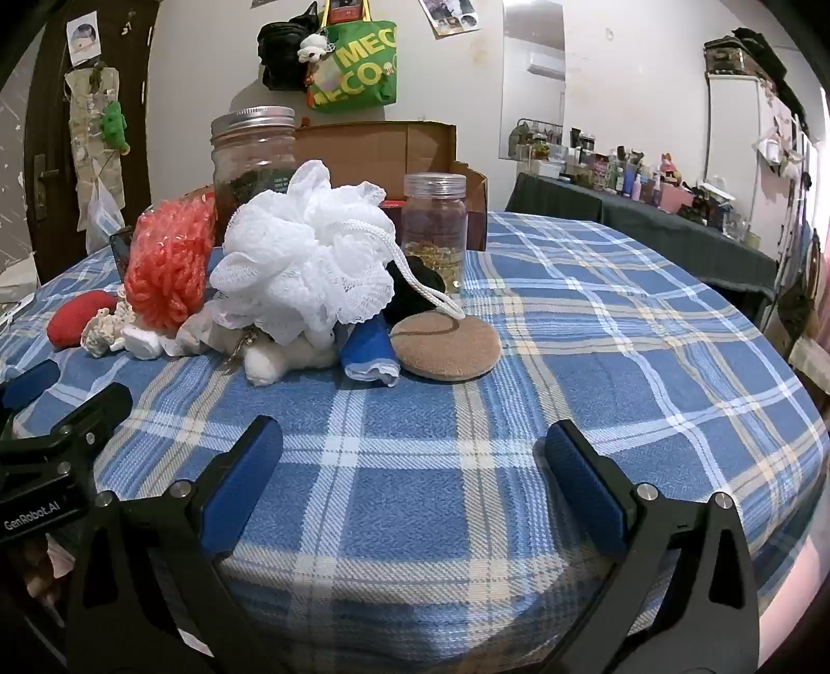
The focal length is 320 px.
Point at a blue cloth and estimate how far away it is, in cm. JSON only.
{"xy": [367, 354], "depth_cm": 13.1}
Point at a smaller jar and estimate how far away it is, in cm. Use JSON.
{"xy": [433, 216], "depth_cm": 18.8}
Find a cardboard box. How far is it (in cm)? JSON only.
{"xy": [378, 153], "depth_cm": 46.2}
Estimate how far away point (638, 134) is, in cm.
106.3
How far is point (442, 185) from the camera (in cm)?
17.8
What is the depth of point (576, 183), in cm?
103.3
